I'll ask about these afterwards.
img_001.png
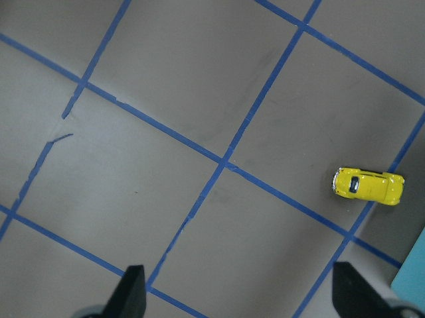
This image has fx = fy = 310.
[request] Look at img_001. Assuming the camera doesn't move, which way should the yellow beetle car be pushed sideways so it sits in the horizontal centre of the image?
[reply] left
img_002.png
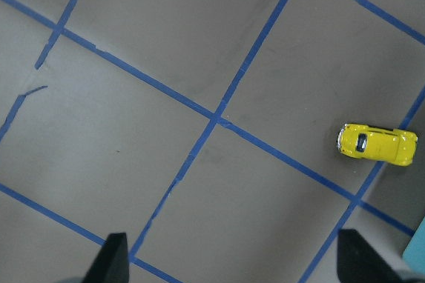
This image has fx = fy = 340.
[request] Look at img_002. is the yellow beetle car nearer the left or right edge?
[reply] right
